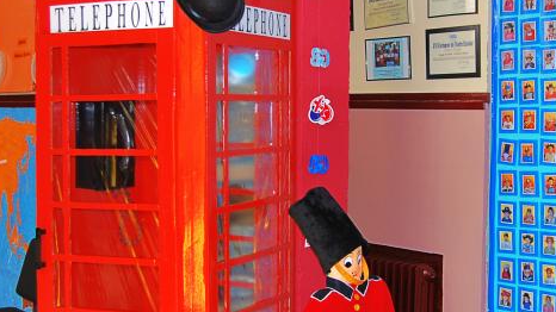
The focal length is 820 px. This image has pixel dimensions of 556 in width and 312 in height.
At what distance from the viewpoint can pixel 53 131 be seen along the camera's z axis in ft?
10.1

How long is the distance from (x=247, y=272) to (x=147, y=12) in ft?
3.38

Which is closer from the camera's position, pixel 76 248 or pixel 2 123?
pixel 76 248

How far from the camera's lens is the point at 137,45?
3040 millimetres

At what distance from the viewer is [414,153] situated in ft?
13.3

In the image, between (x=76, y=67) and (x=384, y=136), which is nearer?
(x=76, y=67)

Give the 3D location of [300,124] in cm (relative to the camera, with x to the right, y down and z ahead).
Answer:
(9, -12, 317)

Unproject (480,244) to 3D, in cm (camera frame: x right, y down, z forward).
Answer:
(95, 42, 381)

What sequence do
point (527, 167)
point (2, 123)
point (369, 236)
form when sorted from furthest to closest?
1. point (2, 123)
2. point (369, 236)
3. point (527, 167)

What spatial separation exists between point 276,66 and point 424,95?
113 cm

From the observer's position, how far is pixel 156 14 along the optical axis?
2.87 metres

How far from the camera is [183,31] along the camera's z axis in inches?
111

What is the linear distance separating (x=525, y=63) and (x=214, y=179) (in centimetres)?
163

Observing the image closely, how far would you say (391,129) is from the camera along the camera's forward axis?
419 centimetres

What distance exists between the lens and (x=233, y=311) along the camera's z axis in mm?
3031

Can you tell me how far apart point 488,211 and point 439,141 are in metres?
0.41

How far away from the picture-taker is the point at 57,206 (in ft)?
10.1

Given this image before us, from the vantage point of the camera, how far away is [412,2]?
4.07 metres

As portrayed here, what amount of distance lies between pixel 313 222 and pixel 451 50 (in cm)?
160

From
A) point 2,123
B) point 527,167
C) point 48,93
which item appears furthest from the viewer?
point 2,123

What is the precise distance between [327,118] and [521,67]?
1023 millimetres

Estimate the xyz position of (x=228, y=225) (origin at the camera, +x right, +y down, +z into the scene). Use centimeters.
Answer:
(-18, 25, 296)

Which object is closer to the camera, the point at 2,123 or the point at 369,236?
the point at 369,236
